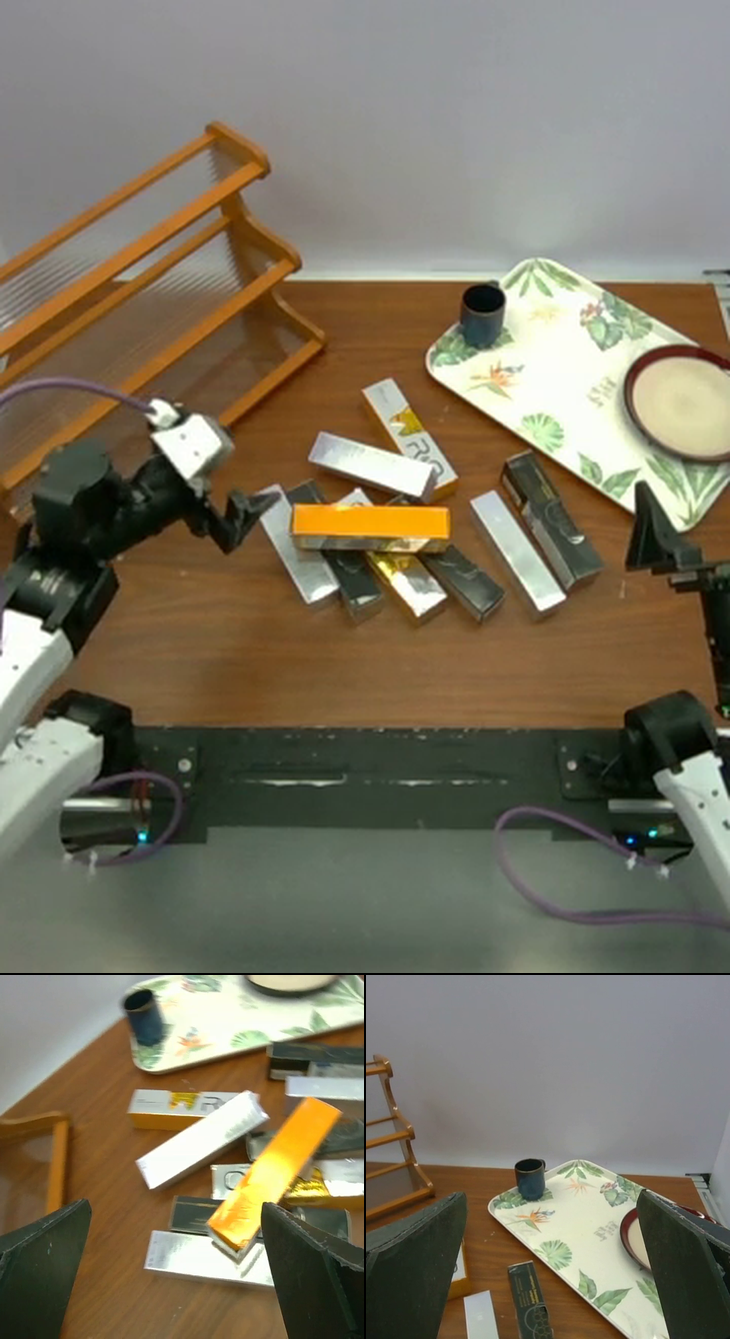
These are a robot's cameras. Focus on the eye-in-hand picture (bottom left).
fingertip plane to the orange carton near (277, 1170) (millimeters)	101
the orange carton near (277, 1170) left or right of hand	right
